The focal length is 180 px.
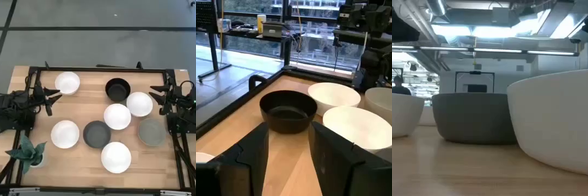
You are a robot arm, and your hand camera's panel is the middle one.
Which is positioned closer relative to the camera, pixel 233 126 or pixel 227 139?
pixel 227 139

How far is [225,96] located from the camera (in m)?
2.331

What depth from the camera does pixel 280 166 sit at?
14.43 inches

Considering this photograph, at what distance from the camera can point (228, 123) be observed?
0.472m

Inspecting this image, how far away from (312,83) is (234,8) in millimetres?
3154

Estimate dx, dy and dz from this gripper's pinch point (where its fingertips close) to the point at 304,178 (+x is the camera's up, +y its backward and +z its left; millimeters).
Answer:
(-138, -239, -22)

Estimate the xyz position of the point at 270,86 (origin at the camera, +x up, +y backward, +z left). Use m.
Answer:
(0.047, -0.705, 0.095)

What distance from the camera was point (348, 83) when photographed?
0.753 metres

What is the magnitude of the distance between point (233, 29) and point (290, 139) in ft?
7.052

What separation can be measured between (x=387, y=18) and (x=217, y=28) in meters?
2.185

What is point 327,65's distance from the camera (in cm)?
337.7

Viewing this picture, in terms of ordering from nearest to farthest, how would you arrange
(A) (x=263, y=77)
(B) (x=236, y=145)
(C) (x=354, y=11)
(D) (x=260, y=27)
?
(B) (x=236, y=145)
(C) (x=354, y=11)
(A) (x=263, y=77)
(D) (x=260, y=27)

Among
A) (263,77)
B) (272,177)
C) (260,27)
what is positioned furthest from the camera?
(260,27)

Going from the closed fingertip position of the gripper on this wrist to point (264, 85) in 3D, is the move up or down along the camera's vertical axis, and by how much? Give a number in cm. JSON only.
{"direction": "up", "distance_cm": 7.0}

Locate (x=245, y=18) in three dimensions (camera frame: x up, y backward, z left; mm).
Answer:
(1508, -3251, 914)

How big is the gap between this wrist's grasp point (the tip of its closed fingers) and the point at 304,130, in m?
0.377

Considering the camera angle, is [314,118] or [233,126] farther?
[314,118]

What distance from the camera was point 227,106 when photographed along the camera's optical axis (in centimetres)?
51.5

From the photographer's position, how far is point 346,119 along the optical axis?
0.492m

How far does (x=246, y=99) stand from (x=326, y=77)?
395mm

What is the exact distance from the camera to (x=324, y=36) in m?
3.126

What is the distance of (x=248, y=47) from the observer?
3.774 meters

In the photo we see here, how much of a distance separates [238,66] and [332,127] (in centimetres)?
322.4

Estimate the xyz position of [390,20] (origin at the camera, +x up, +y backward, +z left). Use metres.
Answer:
(0.205, -0.499, -0.253)

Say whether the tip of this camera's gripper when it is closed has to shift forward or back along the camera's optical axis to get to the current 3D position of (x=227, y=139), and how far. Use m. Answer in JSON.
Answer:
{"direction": "forward", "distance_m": 0.307}

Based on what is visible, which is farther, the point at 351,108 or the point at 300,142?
the point at 351,108

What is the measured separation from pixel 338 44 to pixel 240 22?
1783mm
